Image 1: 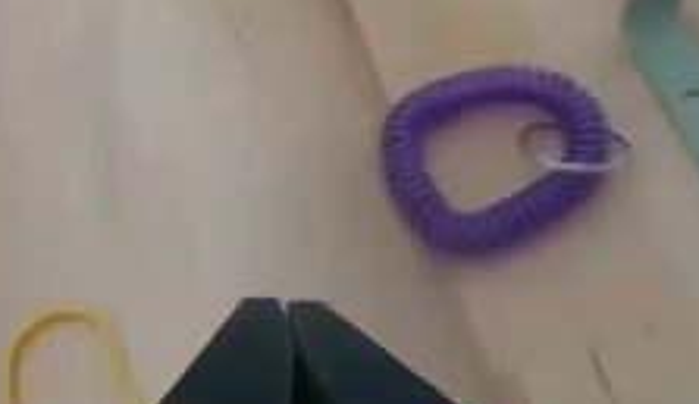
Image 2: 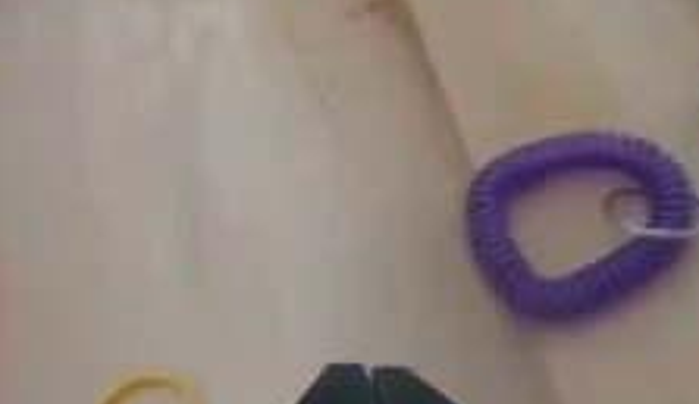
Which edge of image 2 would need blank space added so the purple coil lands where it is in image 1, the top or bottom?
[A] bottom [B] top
A

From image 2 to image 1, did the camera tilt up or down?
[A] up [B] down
B

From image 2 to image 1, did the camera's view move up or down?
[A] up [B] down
B

